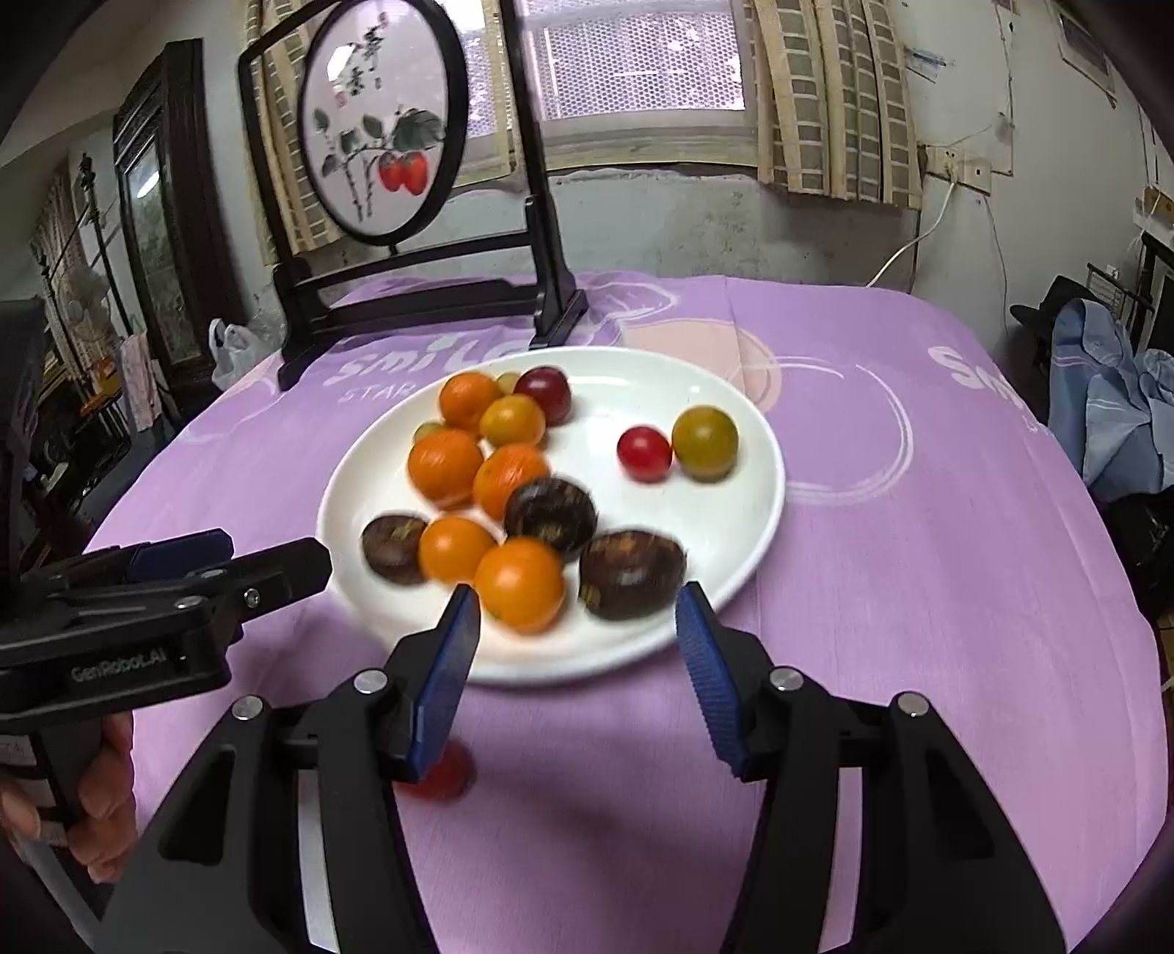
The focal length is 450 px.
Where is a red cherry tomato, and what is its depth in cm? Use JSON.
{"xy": [644, 453], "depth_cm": 23.9}
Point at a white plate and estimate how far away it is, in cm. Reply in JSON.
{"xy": [742, 514], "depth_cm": 21.2}
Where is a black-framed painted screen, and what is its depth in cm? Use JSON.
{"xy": [412, 294], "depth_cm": 43.4}
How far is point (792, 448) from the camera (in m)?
0.250
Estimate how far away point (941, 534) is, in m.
0.184
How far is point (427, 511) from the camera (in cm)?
25.6
